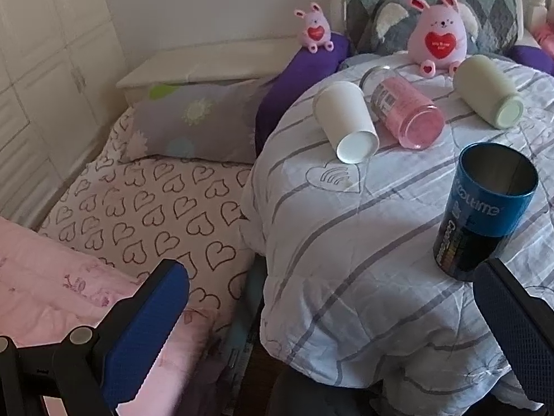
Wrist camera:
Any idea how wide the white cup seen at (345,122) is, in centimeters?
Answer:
Roughly 6.0 cm
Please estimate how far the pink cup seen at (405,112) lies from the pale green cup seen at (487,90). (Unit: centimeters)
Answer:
Roughly 14.4 cm
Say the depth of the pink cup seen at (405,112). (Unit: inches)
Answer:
Roughly 16.1 in
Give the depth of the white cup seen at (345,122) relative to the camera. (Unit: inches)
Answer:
Roughly 16.0 in
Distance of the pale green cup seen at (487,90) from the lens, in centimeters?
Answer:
Roughly 44.7 cm
